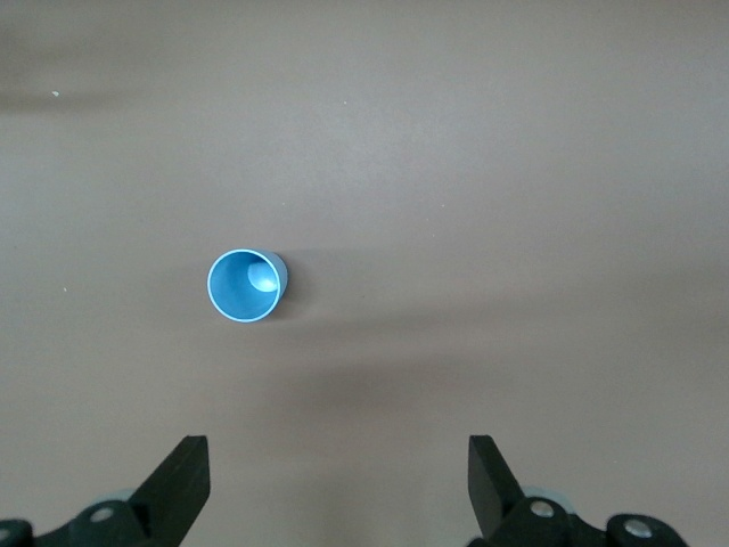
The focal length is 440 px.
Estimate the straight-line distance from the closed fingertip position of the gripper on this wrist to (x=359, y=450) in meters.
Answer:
0.483

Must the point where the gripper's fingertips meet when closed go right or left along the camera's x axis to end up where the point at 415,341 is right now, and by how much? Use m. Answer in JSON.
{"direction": "right", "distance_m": 0.073}

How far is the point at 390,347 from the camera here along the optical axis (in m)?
0.591

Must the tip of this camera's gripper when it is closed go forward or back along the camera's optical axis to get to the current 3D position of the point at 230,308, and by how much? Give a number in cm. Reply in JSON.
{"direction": "forward", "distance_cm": 33.7}

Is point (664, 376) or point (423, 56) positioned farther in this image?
point (664, 376)

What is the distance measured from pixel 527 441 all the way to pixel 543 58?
1.643 feet

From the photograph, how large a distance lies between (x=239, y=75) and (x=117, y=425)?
497mm

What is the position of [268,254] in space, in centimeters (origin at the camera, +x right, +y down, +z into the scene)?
(-11.2, -2.7, 49.4)

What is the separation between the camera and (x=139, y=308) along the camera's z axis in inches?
22.99

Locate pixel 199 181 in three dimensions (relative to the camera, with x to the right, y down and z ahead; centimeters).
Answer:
(-21.4, -12.3, 55.9)

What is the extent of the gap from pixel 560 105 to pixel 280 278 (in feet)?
1.323

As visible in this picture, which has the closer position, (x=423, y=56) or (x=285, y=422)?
(x=423, y=56)

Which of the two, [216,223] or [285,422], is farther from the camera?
[285,422]

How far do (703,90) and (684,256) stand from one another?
8.11 inches

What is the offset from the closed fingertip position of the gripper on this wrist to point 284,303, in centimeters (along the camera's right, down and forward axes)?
(-10.0, -2.9, 41.8)

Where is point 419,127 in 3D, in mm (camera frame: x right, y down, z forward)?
(64, -188, 548)

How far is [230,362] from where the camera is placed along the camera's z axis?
59.5 centimetres

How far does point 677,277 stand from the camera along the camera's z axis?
576 mm

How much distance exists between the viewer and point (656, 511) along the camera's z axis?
2.054 ft

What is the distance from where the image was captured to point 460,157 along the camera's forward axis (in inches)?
21.79

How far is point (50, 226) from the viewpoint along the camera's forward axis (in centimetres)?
56.8

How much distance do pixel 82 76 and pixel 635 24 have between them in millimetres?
677

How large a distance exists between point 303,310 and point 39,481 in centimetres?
45.6

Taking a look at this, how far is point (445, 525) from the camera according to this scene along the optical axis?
0.631 meters

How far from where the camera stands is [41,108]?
0.545 meters
